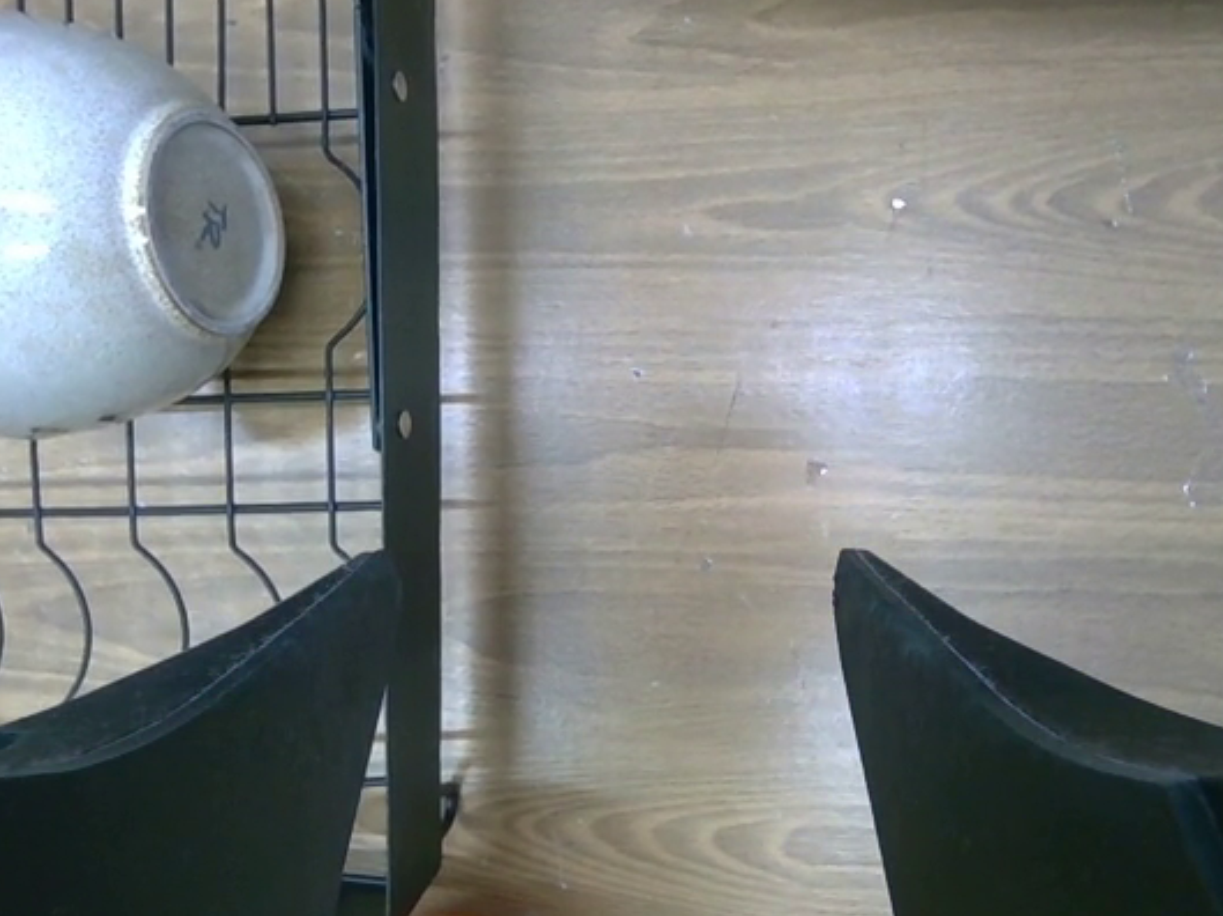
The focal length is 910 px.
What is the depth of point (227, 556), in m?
0.32
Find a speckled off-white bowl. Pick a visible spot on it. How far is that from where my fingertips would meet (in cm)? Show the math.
Where the fingertips would meet: at (611, 574), depth ≈ 14.9 cm
Speckled off-white bowl: at (95, 223), depth ≈ 20.7 cm
Ahead = object depth − fingertip depth = 20.7 − 14.9 = 5.8 cm
Right of the fingertips ≈ -12.2 cm
Down from the fingertips ≈ -7.3 cm
Total distance = √(ahead² + right² + down²) = √(5.8² + (-12.2)² + (-7.3)²) = 15.4 cm
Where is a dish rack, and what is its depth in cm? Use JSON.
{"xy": [290, 3], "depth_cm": 30.9}
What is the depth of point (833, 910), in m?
0.30
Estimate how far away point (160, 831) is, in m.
0.08
